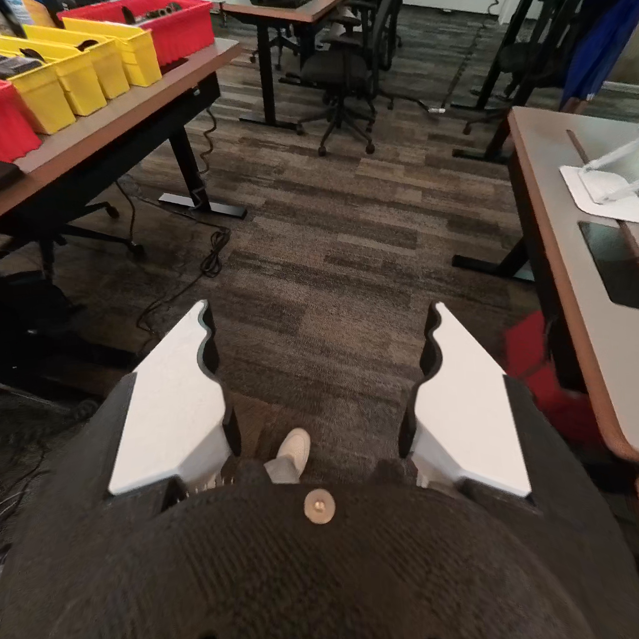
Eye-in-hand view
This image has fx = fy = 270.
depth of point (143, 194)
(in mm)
Maybe 1750 millimetres.
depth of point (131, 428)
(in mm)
Maybe 67 millimetres.
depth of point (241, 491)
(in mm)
Maybe 52 millimetres.
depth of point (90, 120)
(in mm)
Maybe 654 millimetres.
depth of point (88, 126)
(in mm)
Maybe 638 millimetres.
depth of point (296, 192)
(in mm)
Maybe 1836 millimetres.
